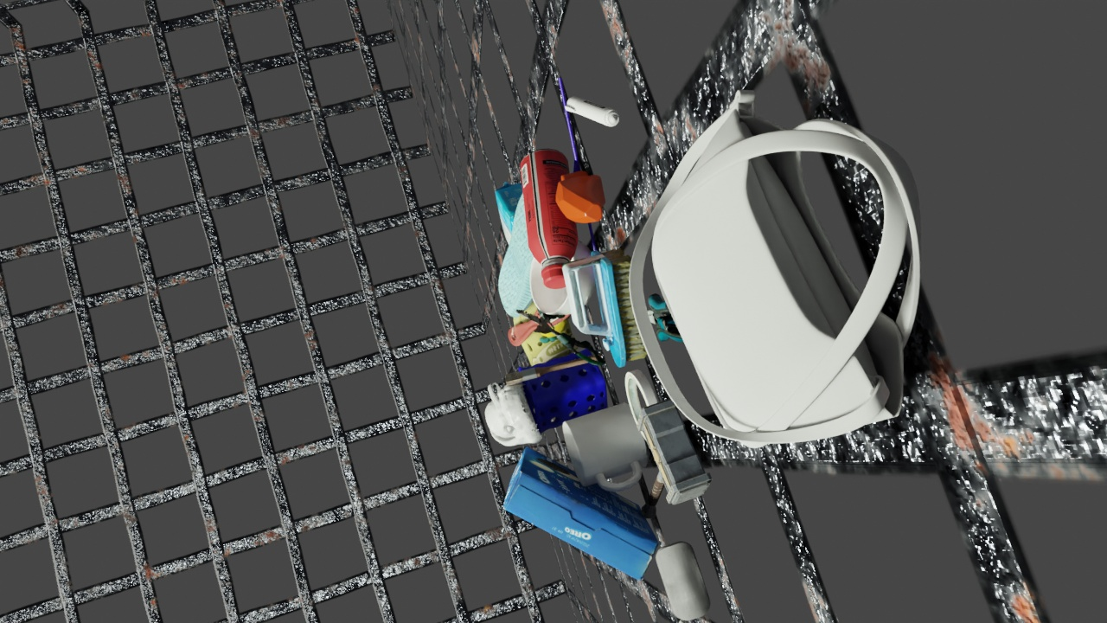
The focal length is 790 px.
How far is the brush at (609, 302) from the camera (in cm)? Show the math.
Edges: (598, 254), (618, 367)
Real size across the view ≈ 12.9 cm
Size in the image = √((618 - 598)² + (367 - 254)²) = 115 px
Depth = focal length · real size / size in the image = 790 · 12.9 / 115 = 88.6 cm
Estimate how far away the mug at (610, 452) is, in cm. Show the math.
Edges: (594, 412), (620, 489)
Real size across the view ≈ 11.0 cm
Size in the image = √((620 - 594)² + (489 - 412)²) = 81 px
Depth = focal length · real size / size in the image = 790 · 11.0 / 81 = 107.3 cm
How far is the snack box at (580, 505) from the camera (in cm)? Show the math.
Edges: (512, 475), (654, 552)
Real size across the view ≈ 22.2 cm
Size in the image = √((654 - 512)² + (552 - 475)²) = 162 px
Depth = focal length · real size / size in the image = 790 · 22.2 / 162 = 108.3 cm
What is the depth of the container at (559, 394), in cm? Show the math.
Edges: (526, 402), (603, 372)
Real size across the view ≈ 12.6 cm
Size in the image = √((603 - 526)² + (402 - 372)²) = 83 px
Depth = focal length · real size / size in the image = 790 · 12.6 / 83 = 119.9 cm
